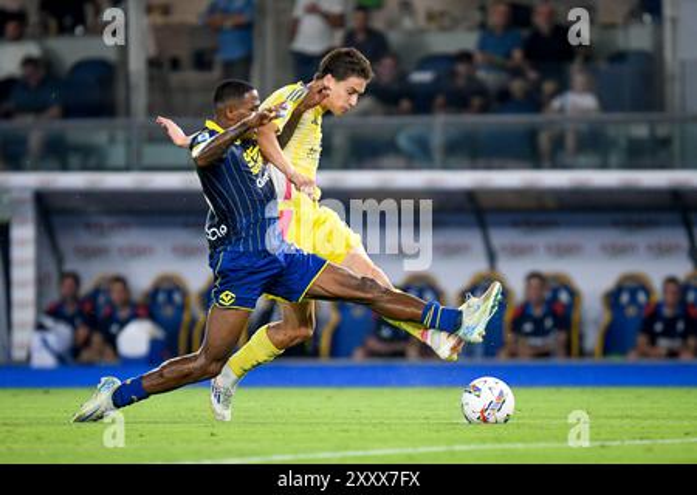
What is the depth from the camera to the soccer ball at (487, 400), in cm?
1035.2
